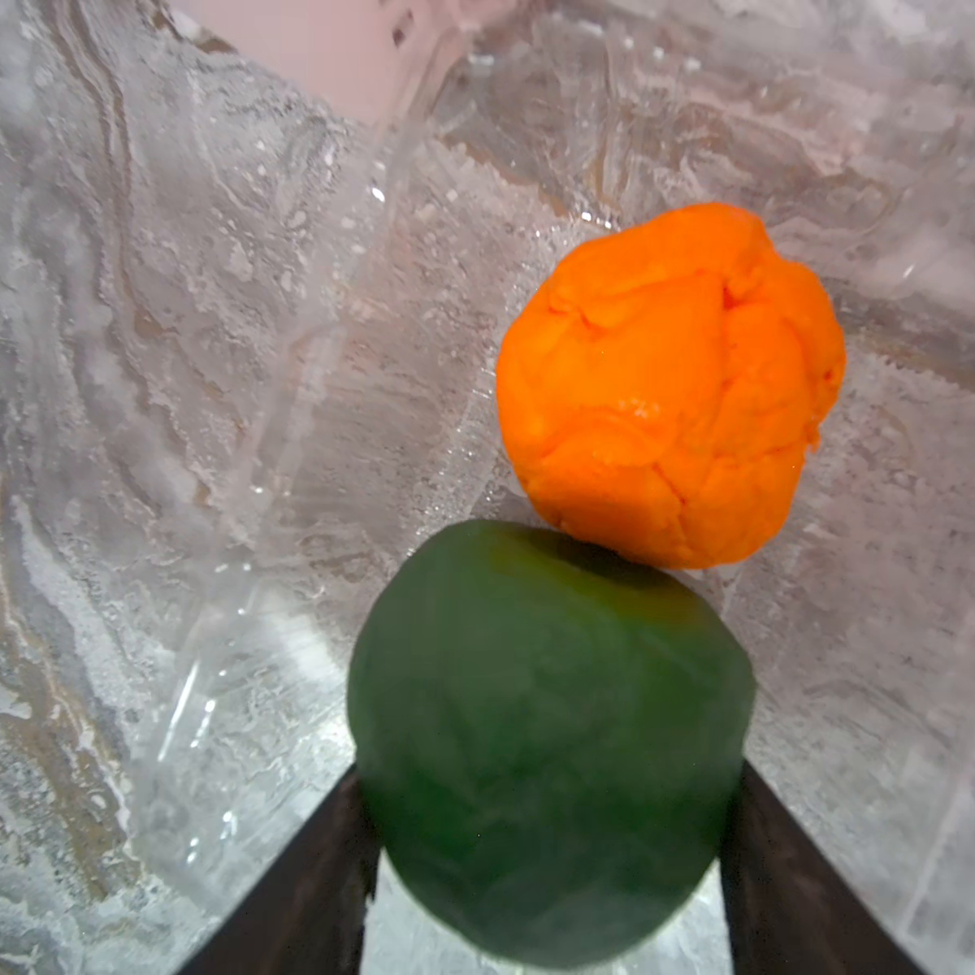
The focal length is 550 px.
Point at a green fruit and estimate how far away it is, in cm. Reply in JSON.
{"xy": [548, 695], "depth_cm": 7.2}
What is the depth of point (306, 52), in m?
0.16
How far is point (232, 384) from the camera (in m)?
0.16
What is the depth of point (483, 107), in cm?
15.4
